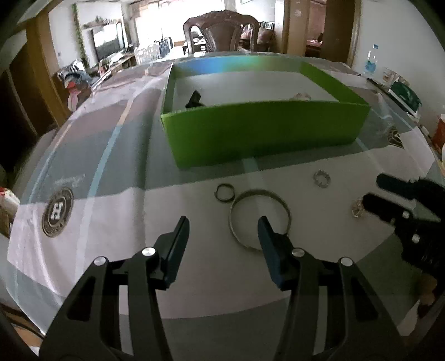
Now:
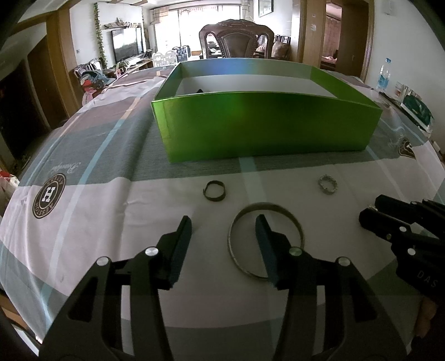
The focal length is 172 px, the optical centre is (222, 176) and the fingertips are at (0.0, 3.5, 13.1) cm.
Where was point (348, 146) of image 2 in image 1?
[339, 140]
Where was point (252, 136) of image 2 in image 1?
[253, 140]
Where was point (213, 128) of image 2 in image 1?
[218, 136]
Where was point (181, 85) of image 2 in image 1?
[176, 87]
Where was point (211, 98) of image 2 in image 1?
[216, 110]
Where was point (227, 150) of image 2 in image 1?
[230, 154]
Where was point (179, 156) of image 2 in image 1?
[186, 162]
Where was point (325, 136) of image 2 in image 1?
[318, 134]
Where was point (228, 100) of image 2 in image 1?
[230, 112]
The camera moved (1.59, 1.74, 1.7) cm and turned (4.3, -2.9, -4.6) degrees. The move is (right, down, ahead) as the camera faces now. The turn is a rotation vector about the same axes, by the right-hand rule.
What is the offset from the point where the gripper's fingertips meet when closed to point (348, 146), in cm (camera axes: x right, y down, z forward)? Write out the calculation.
Match in image 1: (339, 140)
Lens distortion: too large to triangulate
Depth by eye ≈ 18.4 cm
Right of the camera ≈ 17.0 cm
Down from the camera ≈ -4.0 cm
From the fingertips = (right, down, depth) - fingertips = (17.0, -4.0, 18.4) - (0.0, 3.5, 13.1) = (17.0, -7.5, 5.3) cm
Is that point where the fingertips would close? no
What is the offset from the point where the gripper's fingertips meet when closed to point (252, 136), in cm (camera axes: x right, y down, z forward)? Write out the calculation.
Match in image 1: (253, 140)
Lens distortion: small
Corrected for the turn = (253, 140) rotated by (-4.3, 2.9, 4.6) degrees = (264, 156)
Shift in y = 156 - 136 = 20 px
Pixels from centre = 156 - 176 = -20 px
Depth = (focal length × move down - pixels from centre × move ahead) / shift = (172 × 1.74 - (-20) × 1.7) / 20 = (299.28 - (-34)) / 20 = 333.28 / 20 = 16.7 cm
Right of the camera ≈ 3.0 cm
Down from the camera ≈ -4.0 cm
From the fingertips = (right, down, depth) - fingertips = (3.0, -4.0, 16.7) - (0.0, 3.5, 13.1) = (3.0, -7.5, 3.6) cm
Is that point where the fingertips would close? no
